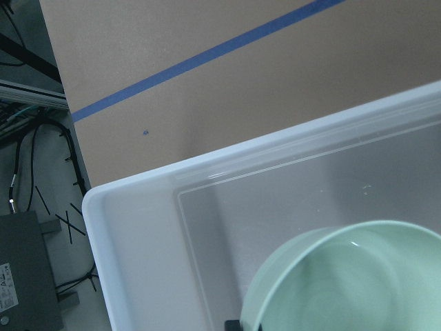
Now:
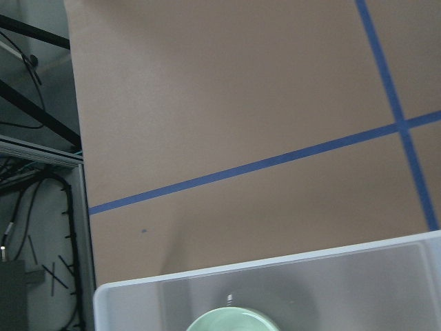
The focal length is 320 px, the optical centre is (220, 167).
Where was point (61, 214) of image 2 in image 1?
[65, 160]
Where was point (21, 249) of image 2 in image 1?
[31, 200]
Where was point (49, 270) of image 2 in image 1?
[63, 219]
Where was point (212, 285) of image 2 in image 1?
[245, 188]
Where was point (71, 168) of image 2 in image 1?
[65, 111]
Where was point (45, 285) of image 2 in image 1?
[62, 233]
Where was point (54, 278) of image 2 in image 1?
[69, 227]
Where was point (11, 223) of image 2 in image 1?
[14, 175]
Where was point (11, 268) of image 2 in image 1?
[23, 220]
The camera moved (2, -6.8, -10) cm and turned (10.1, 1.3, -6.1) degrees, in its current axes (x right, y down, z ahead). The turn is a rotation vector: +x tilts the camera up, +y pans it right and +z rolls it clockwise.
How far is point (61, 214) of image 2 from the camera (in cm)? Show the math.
Same point in image 1: (65, 160)
Lens distortion: small
Corrected for the turn = (65, 160) rotated by (-10.1, -1.3, 6.1) degrees = (53, 200)
Parallax in y = 200 - 214 = -14 px
Pixels from centre = 200 - 167 = 33 px
Depth = (focal length * move down - pixels from centre * move ahead) / parallax = (320 * (-6.8) - 33 * (-10)) / (-14) = (-2176 - (-330)) / (-14) = -1846 / (-14) = 131.9 cm
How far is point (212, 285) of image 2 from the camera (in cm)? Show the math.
Same point in image 1: (245, 188)
Lens distortion: small
Corrected for the turn = (245, 188) rotated by (-10.1, -1.3, 6.1) degrees = (233, 248)
Parallax in y = 248 - 285 = -37 px
Pixels from centre = 248 - 167 = 81 px
Depth = (focal length * move down - pixels from centre * move ahead) / parallax = (320 * (-6.8) - 81 * (-10)) / (-37) = (-2176 - (-810)) / (-37) = -1366 / (-37) = 36.9 cm
